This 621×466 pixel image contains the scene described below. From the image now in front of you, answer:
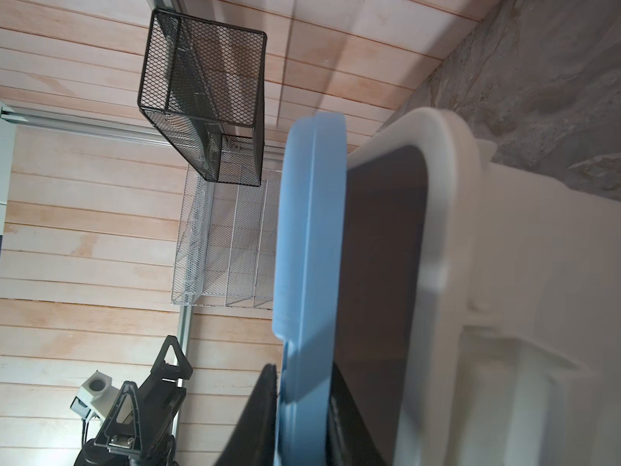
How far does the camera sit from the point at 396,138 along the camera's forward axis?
11.4 centimetres

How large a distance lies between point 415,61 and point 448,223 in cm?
40.2

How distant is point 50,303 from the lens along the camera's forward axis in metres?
0.665

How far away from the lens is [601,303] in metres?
0.116

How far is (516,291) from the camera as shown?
101 millimetres

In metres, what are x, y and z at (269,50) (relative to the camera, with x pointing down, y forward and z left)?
(-0.267, 0.399, 0.065)

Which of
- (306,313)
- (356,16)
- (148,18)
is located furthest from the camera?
(148,18)

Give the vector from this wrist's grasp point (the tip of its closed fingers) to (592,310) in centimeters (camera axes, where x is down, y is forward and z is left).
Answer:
(-1.9, 1.9, -12.2)

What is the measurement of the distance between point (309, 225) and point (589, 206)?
0.126m

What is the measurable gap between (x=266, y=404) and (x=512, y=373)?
0.081m

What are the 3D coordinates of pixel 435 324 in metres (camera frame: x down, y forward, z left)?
(0.026, 0.081, -0.037)

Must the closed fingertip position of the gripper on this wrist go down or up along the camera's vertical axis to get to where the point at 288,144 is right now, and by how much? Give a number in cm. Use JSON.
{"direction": "up", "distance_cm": 7.3}

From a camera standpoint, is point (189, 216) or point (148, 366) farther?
point (148, 366)

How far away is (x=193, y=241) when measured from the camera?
24.56 inches

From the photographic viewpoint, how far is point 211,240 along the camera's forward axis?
2.306 ft

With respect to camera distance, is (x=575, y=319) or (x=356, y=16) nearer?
(x=575, y=319)

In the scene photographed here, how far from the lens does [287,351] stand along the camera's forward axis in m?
0.072

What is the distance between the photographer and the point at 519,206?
0.340ft

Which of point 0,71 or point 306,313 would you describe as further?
point 0,71

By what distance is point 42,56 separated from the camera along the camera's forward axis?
1.489 ft

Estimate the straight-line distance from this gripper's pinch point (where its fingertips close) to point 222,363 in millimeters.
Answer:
746

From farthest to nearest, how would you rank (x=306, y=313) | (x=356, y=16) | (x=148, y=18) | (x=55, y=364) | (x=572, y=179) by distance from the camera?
(x=55, y=364) → (x=148, y=18) → (x=356, y=16) → (x=572, y=179) → (x=306, y=313)

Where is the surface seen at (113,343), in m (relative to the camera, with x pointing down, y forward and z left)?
(0.281, 0.686, 0.537)

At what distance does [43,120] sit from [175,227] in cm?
42.3

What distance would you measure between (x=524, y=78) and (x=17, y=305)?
110.2cm

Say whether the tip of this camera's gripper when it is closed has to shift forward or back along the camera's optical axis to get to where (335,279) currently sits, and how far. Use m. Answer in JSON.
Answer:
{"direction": "back", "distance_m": 0.029}

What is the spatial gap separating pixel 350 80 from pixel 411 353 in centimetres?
45.6
